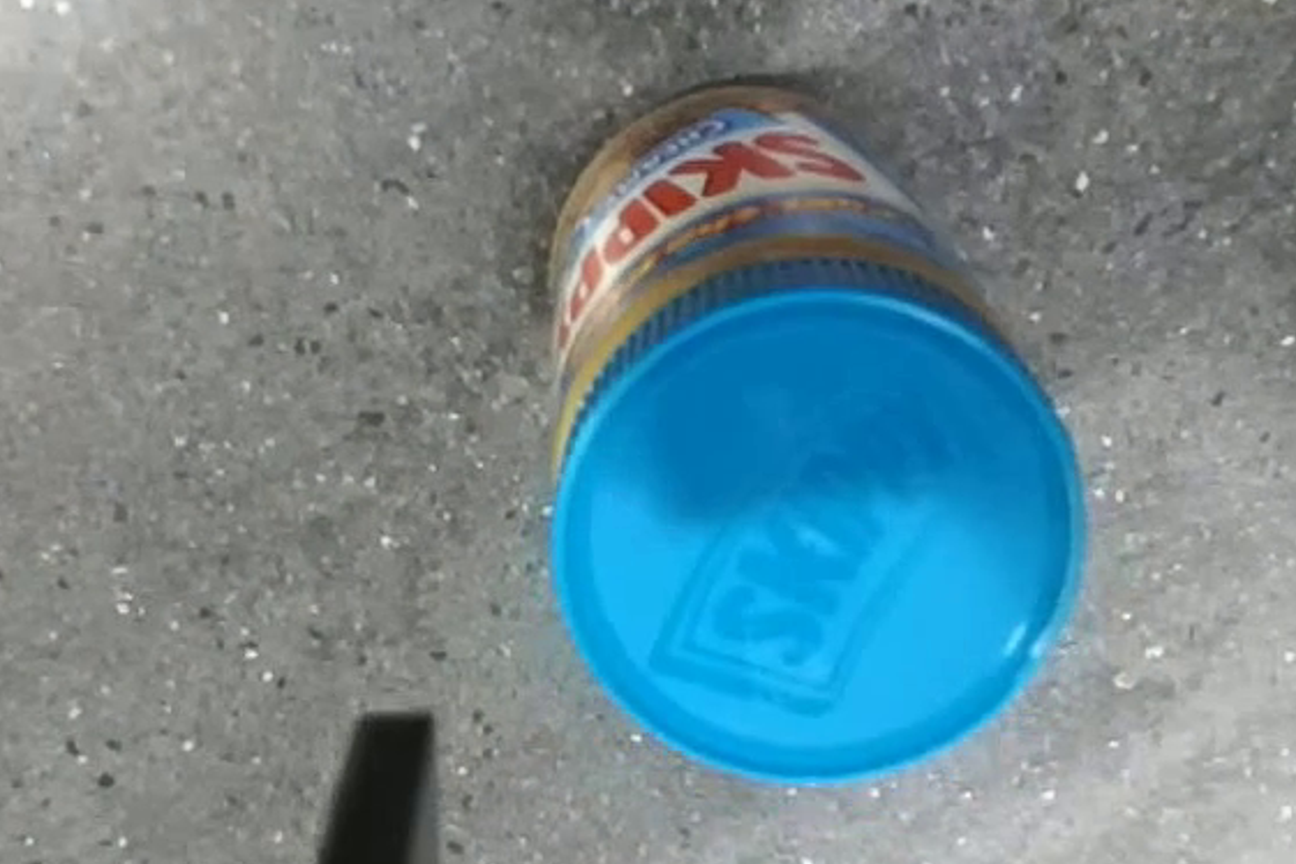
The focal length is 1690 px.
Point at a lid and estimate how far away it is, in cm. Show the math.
Position in the image: (818, 541)
Opposite edges: (640, 722), (990, 337)
Apparent size = √((990 - 640)² + (722 - 337)²) = 520 px
True size ≈ 7.1 cm
Depth = focal length · true size / apparent size = 1690 · 7.1 / 520 = 23.1 cm
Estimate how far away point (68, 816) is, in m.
0.408
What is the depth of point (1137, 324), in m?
0.364
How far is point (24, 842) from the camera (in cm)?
41.0
